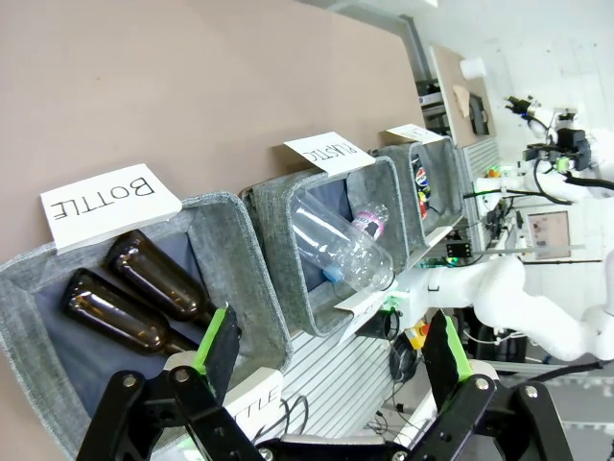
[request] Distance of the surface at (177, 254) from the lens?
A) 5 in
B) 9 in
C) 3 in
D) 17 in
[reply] D) 17 in
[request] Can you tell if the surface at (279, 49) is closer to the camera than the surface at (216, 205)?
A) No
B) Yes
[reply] A) No
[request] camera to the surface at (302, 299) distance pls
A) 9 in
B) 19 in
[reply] B) 19 in
